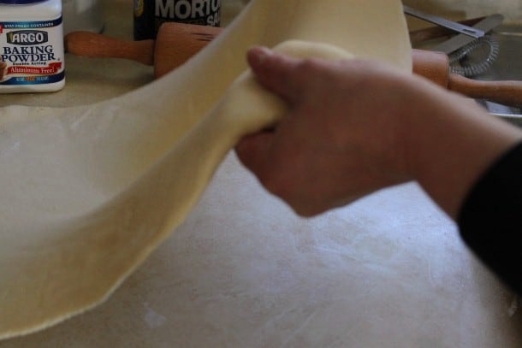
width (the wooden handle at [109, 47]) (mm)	25
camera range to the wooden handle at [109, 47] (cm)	136.9
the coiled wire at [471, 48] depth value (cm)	146.8
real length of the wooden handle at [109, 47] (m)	0.112
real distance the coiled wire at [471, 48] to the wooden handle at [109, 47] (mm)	480
